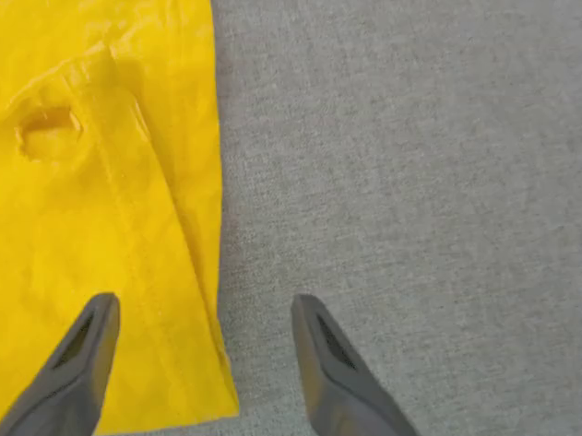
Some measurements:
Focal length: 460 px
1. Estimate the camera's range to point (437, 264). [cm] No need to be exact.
About 16 cm from the camera.
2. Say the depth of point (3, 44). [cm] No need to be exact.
It's 15 cm away.
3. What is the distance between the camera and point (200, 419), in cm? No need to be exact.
I'd say 13 cm.
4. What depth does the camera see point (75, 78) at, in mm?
About 137 mm.
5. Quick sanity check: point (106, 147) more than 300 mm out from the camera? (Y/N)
N.
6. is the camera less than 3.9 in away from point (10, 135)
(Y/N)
N.
